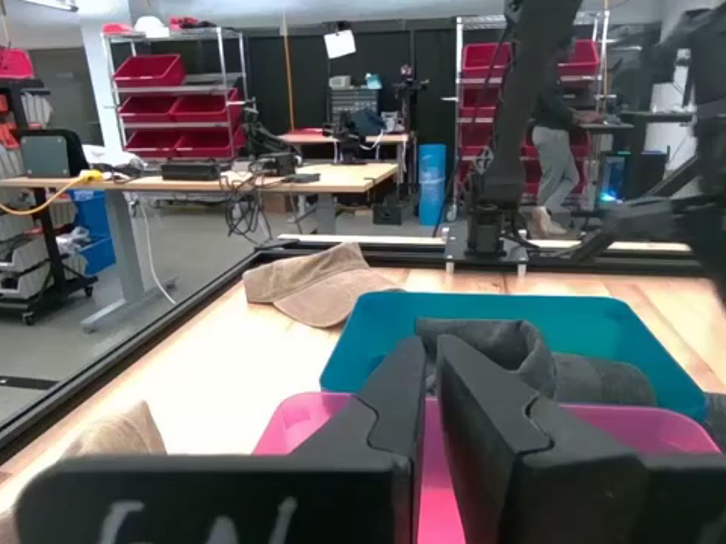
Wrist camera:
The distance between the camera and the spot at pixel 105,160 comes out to 2.64 metres.
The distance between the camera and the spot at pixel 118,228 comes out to 2.95 metres.
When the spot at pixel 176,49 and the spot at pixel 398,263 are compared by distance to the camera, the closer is the spot at pixel 398,263.
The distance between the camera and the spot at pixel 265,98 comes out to 4.90 metres.
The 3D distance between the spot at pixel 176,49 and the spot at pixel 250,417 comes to 5.50 metres.
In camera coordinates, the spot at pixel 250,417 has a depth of 0.43 metres.
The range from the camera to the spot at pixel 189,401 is 0.46 metres.
